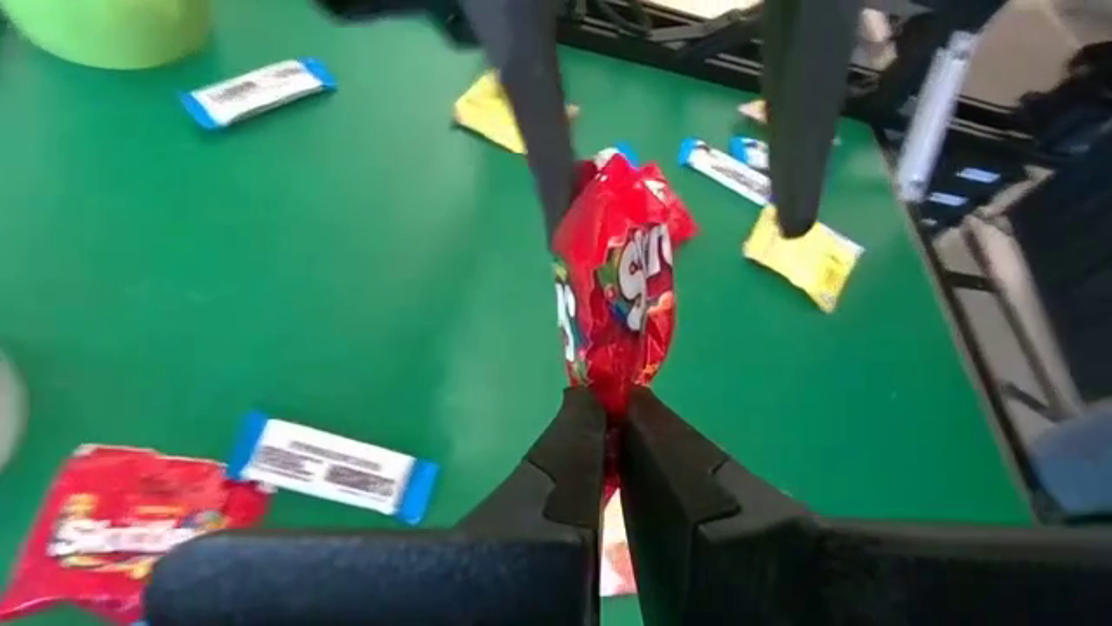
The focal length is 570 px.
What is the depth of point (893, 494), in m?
0.368
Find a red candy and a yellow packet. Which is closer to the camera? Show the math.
Red candy: pixel (132, 498), depth ≈ 24.3 cm
Yellow packet: pixel (812, 259), depth ≈ 44.5 cm
Comparison: 24.3 < 44.5
Answer: red candy
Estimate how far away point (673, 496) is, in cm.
6.6
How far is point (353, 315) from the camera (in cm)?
32.0
